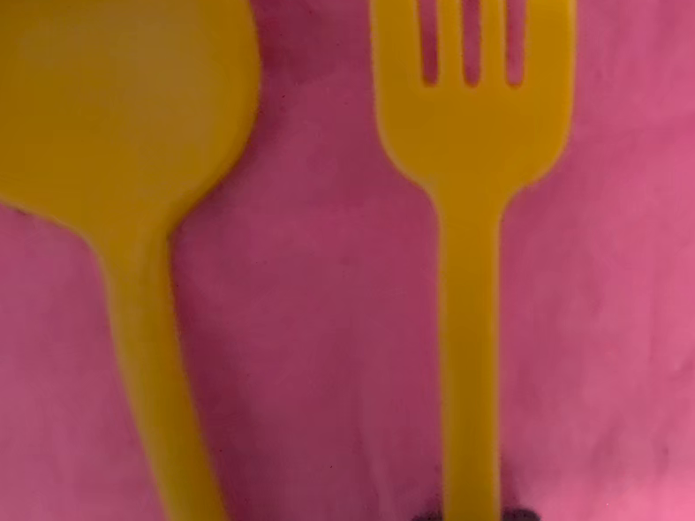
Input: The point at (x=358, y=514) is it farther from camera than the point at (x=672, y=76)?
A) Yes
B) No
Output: A) Yes
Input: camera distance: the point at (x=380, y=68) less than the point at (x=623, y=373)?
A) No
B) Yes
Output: B) Yes
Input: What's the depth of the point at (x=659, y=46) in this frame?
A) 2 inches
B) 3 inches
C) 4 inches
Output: B) 3 inches
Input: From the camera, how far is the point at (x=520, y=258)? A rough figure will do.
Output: 3 inches.
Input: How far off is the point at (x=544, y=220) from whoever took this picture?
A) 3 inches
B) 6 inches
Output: A) 3 inches
